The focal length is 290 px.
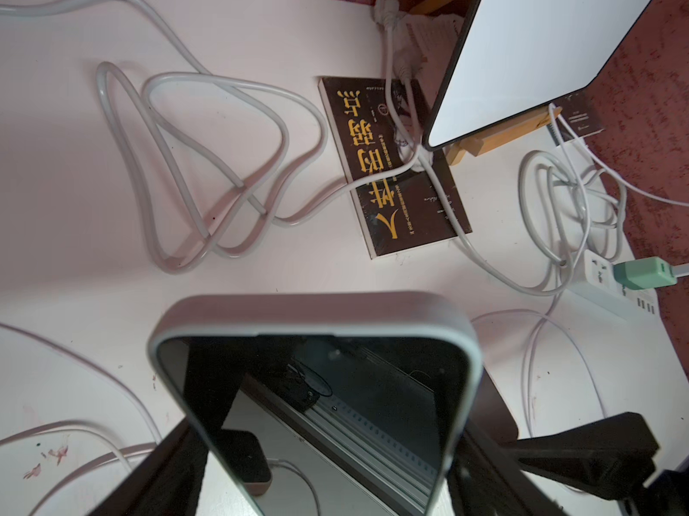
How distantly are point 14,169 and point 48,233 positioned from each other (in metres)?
0.056

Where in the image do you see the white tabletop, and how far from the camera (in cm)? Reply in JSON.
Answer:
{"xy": [27, 370], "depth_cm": 18.7}

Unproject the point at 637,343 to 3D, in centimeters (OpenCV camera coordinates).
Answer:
(44.6, 12.2, 47.8)

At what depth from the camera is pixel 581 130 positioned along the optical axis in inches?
21.42

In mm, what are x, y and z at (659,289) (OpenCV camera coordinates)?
(570, 53, 570)

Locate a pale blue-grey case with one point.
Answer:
(317, 379)

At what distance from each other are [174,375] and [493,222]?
0.432 metres

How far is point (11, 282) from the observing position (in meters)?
0.193

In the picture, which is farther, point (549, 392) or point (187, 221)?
point (549, 392)

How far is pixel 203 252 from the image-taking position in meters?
0.240

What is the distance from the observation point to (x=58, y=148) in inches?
8.80

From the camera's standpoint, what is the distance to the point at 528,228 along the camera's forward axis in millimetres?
437

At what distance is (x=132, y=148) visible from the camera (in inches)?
9.73

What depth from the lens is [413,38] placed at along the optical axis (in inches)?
16.52

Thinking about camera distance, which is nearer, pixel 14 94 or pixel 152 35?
pixel 14 94

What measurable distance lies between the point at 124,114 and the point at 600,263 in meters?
0.608

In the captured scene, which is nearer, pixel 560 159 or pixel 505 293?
pixel 505 293

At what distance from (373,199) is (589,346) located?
0.373 metres

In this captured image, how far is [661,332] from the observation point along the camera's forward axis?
509 millimetres
